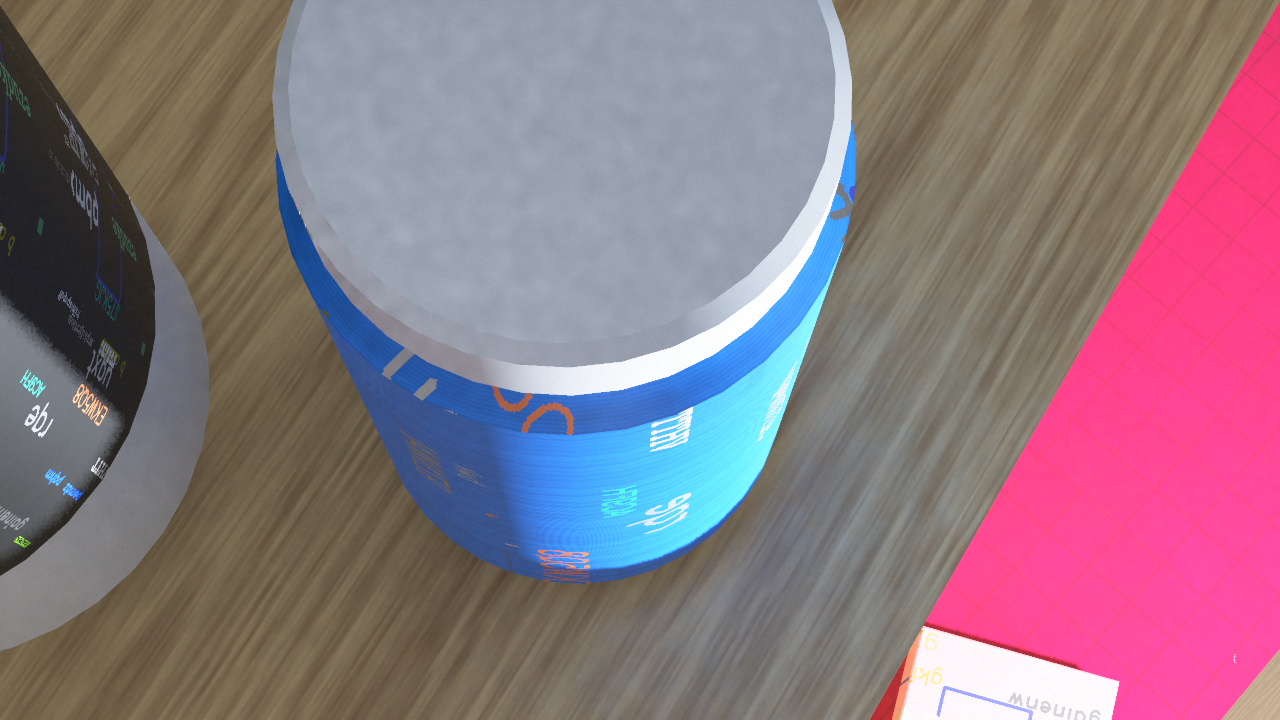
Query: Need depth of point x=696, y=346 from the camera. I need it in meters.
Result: About 0.198 meters
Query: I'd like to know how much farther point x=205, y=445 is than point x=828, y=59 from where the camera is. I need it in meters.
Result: About 0.117 meters
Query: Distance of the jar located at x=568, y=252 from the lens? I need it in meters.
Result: About 0.194 meters
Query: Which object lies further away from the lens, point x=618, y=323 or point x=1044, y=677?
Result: Point x=1044, y=677
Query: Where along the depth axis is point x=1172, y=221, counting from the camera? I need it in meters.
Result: About 0.923 meters
